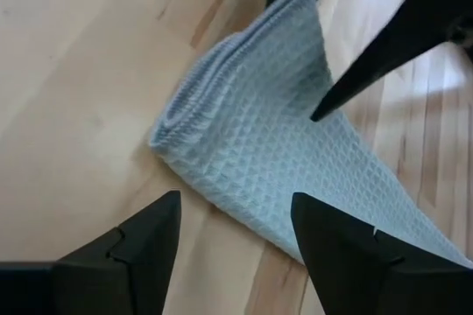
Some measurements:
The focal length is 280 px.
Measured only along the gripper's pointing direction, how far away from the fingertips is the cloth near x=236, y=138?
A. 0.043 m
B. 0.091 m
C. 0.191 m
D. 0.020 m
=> A
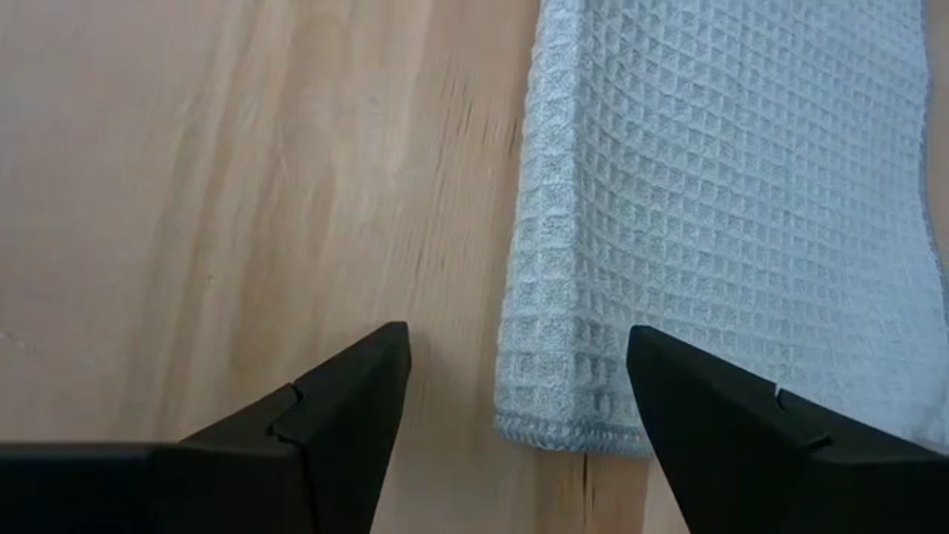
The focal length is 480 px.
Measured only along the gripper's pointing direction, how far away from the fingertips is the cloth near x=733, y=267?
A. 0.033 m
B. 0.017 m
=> A
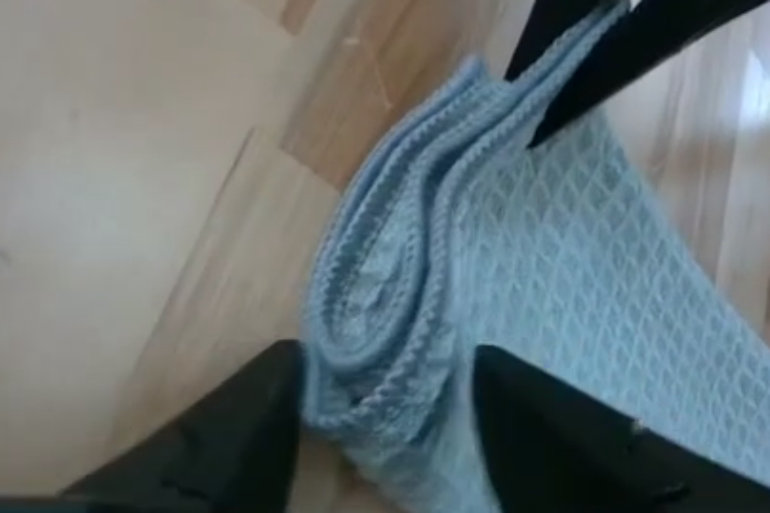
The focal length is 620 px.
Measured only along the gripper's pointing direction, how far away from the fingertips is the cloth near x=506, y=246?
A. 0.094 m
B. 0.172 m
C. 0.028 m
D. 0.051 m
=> C
